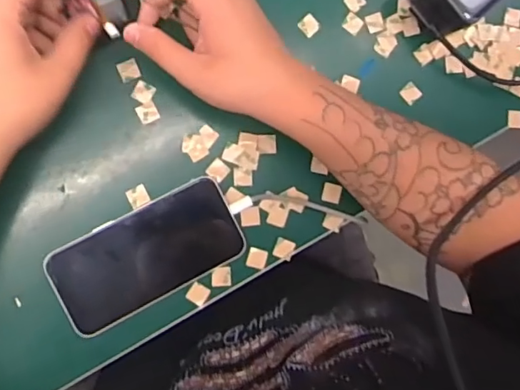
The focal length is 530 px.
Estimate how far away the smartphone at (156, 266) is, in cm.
42.0
